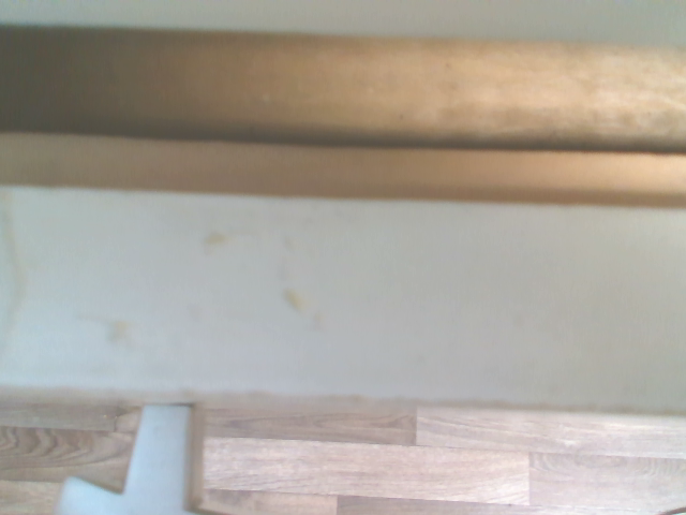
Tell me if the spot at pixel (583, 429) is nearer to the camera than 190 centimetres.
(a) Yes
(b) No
a
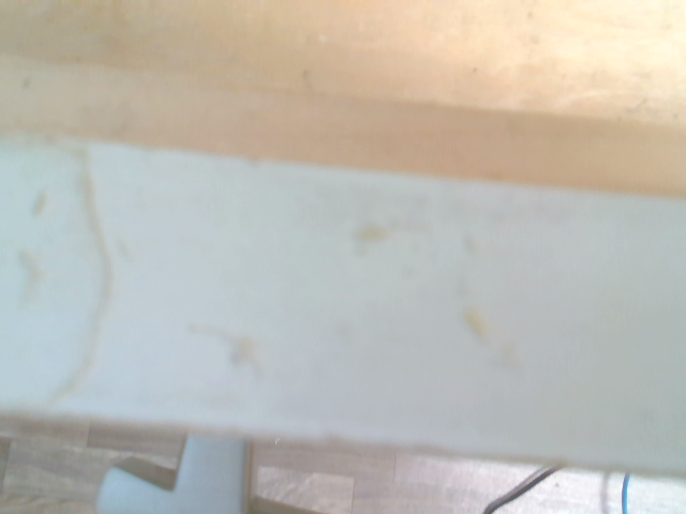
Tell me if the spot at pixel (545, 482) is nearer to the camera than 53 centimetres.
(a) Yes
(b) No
b
